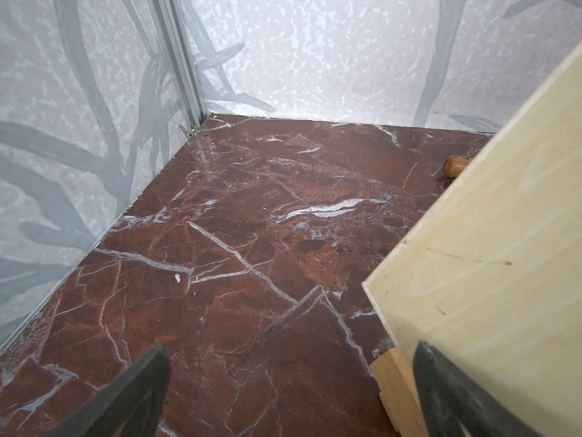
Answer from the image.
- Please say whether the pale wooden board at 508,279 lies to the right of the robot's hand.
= Yep
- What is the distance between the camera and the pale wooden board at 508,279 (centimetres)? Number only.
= 8.4
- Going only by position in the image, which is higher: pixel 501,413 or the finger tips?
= The finger tips
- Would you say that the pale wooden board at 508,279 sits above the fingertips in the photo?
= Yep
